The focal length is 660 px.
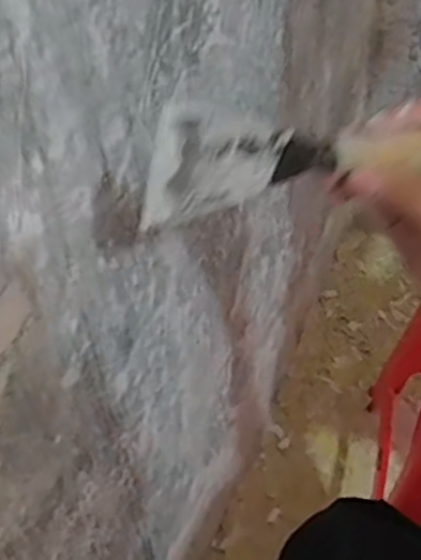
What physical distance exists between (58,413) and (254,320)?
437 millimetres

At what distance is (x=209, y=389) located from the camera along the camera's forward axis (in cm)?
76.6

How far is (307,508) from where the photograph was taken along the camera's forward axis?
998mm

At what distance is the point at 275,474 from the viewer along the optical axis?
1023 millimetres

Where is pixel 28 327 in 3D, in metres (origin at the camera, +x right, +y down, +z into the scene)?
(-0.101, 0.025, 0.378)

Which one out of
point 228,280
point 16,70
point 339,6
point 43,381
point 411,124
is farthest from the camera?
point 339,6

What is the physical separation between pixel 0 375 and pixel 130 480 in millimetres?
262

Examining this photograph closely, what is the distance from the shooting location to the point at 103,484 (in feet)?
1.805

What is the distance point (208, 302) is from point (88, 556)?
0.241 m

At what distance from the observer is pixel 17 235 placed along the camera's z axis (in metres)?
0.343

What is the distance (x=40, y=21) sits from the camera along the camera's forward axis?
30.6 centimetres

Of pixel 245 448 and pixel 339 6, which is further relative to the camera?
pixel 245 448

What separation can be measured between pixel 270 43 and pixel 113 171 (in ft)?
0.918

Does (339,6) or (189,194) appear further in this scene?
(339,6)

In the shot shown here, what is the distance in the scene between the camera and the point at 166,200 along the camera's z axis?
0.324m

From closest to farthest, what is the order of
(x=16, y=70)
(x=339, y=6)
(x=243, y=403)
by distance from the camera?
(x=16, y=70) < (x=339, y=6) < (x=243, y=403)

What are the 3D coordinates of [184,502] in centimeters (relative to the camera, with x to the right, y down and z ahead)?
(-2.8, 25.2, 78.8)

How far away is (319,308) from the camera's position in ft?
4.015

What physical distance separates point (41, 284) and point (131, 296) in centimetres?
12.3

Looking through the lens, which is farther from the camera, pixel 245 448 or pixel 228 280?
pixel 245 448

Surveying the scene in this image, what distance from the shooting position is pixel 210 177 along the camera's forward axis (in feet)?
1.044

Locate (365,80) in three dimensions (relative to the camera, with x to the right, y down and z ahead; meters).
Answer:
(0.260, -0.333, 1.069)

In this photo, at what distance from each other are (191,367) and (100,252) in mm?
262
